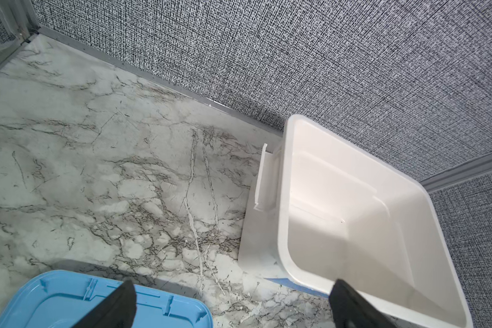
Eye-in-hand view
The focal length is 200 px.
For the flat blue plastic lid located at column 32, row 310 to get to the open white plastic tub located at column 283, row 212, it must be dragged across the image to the right.
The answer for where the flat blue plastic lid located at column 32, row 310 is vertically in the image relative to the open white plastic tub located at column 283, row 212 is down.
